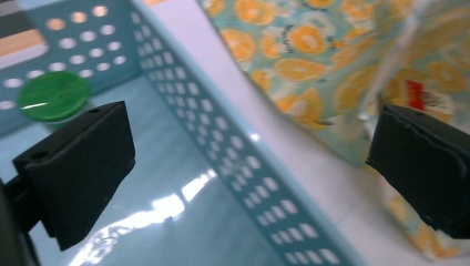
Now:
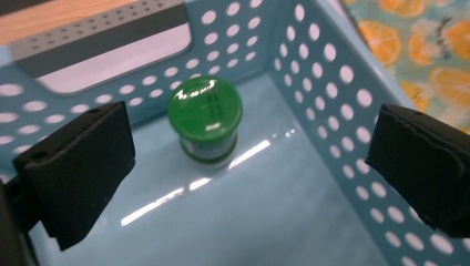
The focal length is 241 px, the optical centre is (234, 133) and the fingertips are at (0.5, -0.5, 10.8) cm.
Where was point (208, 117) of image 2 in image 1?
[57, 101]
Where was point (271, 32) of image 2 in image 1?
[128, 38]
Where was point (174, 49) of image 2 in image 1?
[31, 53]
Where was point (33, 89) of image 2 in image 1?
out of view
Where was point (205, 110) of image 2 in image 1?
[55, 96]
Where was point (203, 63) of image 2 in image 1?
[70, 67]
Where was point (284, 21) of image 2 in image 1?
[130, 27]
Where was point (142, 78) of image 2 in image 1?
[2, 80]
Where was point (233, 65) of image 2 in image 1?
[106, 69]
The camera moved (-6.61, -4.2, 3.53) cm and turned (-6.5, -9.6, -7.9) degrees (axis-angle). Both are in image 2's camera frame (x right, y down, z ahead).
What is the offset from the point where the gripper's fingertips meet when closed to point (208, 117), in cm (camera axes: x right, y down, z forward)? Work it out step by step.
In image 1: (57, 101)
Lens distortion: small
Without the rotation = (57, 101) rotated by (6.5, 9.6, 7.9) degrees = (116, 57)
Parallax in x = 116 − 208 = -92 px
Pixels from centre = 116 − 234 = -118 px
Depth = (focal length × move right − pixels from centre × move ahead) / parallax = (241 × (-6.61) − (-118) × 3.53) / (-92) = (-1593.01 − (-416.54)) / (-92) = -1176.47 / (-92) = 12.8 cm
Right of the camera = (x − centre x) × depth / focal length = (208 − 234) × 12.8 / 241 = -1.4 cm
Down from the camera = (y − centre y) × depth / focal length = (117 − 133) × 12.8 / 241 = -0.8 cm
From the fingertips = (right, down, depth) − fingertips = (-1.4, -0.8, 12.8) − (0.5, -0.5, 10.8) = (-1.9, -0.3, 2.0) cm
If I closed now, would that point be between the fingertips? no
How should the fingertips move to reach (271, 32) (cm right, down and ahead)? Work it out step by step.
In image 1: (128, 38)
Lens distortion: small
Without the rotation = (128, 38) rotated by (6.5, 9.6, 7.9) degrees = (184, 0)
Parallax in x = 184 − 271 = -87 px
Pixels from centre = 184 − 234 = -50 px
Depth = (focal length × move right − pixels from centre × move ahead) / parallax = (241 × (-6.61) − (-50) × 3.53) / (-87) = (-1593.01 − (-176.5)) / (-87) = -1416.51 / (-87) = 16.3 cm
Right of the camera = (x − centre x) × depth / focal length = (271 − 234) × 16.3 / 241 = 2.5 cm
Down from the camera = (y − centre y) × depth / focal length = (32 − 133) × 16.3 / 241 = -6.8 cm
From the fingertips = (right, down, depth) − fingertips = (2.5, -6.8, 16.3) − (0.5, -0.5, 10.8) = (2.0, -6.3, 5.5) cm
If I closed now, would that point be between the fingertips? no
